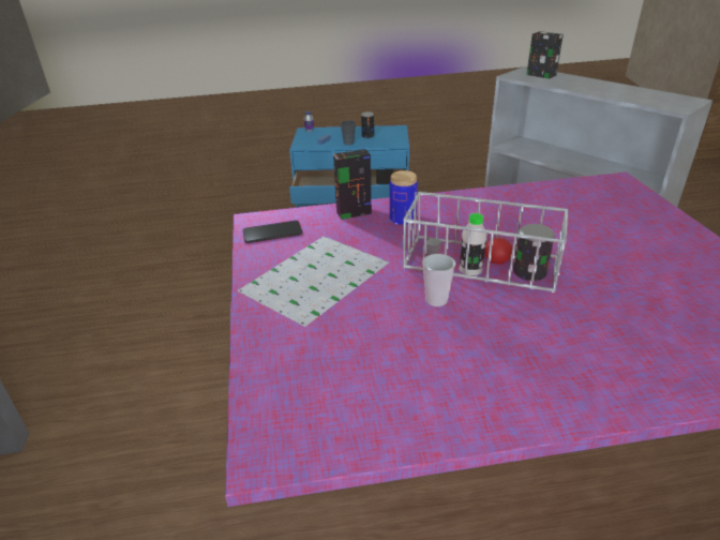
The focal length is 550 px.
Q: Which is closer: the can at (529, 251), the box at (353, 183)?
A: the can
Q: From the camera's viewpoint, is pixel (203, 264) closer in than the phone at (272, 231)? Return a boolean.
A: false
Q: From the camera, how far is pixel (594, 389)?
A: 3.2 ft
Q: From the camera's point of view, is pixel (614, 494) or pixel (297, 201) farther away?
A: pixel (297, 201)
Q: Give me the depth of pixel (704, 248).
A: 4.4 ft
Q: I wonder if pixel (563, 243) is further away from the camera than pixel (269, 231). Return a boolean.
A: false
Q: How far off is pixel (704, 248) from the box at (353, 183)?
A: 2.8 ft
